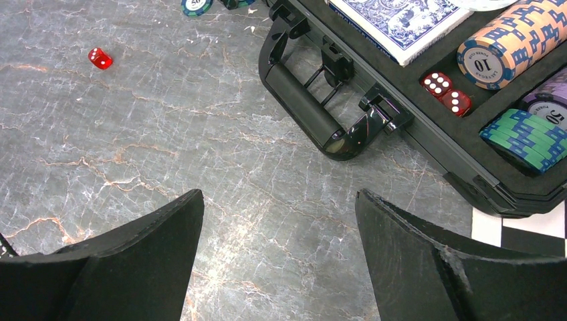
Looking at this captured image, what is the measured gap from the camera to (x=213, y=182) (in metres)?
0.267

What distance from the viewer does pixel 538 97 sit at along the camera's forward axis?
0.173 metres

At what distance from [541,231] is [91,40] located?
0.499m

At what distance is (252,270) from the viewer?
0.236 meters

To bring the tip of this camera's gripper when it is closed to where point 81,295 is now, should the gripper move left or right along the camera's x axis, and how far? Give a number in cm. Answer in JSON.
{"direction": "left", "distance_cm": 3.9}

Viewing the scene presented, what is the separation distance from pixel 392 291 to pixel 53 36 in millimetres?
497

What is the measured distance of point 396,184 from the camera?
0.231 m

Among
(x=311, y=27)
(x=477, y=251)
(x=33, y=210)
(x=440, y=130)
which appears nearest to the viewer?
(x=477, y=251)

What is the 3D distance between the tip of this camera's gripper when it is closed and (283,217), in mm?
98

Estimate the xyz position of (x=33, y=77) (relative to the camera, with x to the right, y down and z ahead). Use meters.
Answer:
(-0.321, -0.108, 0.369)

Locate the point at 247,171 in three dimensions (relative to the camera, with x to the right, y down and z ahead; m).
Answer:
(-0.031, 0.009, 0.263)

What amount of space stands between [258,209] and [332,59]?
0.446 feet

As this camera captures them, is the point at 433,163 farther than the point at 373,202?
Yes

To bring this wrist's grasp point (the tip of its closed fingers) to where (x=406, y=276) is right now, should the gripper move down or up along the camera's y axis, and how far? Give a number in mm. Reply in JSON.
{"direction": "down", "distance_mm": 19}

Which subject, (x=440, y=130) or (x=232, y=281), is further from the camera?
(x=232, y=281)

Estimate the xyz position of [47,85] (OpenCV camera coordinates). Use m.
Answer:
(-0.294, -0.095, 0.358)

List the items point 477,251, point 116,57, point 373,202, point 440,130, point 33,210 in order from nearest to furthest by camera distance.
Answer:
point 477,251, point 373,202, point 440,130, point 33,210, point 116,57

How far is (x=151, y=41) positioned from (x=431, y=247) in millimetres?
369

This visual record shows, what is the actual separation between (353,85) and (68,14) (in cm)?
40.5

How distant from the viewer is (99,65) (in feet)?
1.105

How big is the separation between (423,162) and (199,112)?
21.4cm

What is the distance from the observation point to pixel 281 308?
0.222 meters

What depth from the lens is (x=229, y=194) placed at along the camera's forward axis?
26.0 cm

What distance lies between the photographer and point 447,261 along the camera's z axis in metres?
0.066

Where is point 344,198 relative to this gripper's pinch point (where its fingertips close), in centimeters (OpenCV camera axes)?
(5.3, 1.3, 8.7)

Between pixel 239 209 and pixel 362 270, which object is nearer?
pixel 362 270

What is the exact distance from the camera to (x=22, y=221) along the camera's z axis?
0.992 ft
